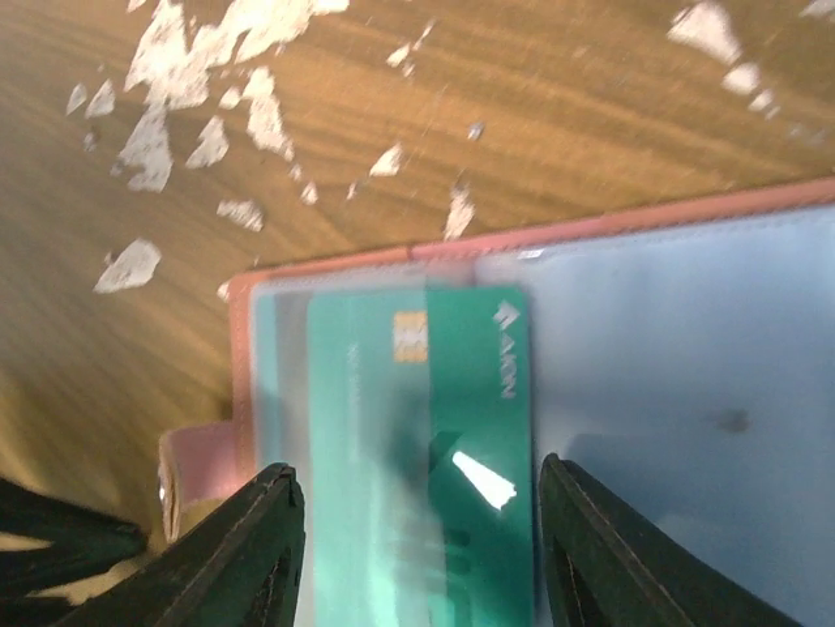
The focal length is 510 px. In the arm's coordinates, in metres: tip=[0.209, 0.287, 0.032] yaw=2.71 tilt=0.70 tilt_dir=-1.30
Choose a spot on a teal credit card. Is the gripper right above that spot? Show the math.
Teal credit card: pixel (419, 372)
Going straight down, the gripper lands at: (456, 472)
Offset right in the picture ≈ -0.007 m
Offset up in the picture ≈ 0.021 m
Picture right, in the arm's axes = (cos(yaw), sin(yaw)) = (cos(2.71), sin(2.71)) = (-0.908, 0.418)
Picture up, in the arm's axes = (-sin(yaw), cos(yaw)) = (-0.418, -0.908)
Move = offset right × picture right + offset up × picture up = -0.007 × (-0.908, 0.418) + 0.021 × (-0.418, -0.908) = (-0.002, -0.022) m
New position = tip + move = (0.209, 0.287) + (-0.002, -0.022) = (0.207, 0.265) m
Distance to move = √((-0.002)² + (-0.022)²) = 0.022 m
Lined up (within 0.02 m)? 0.022 ≥ 0.02, so no
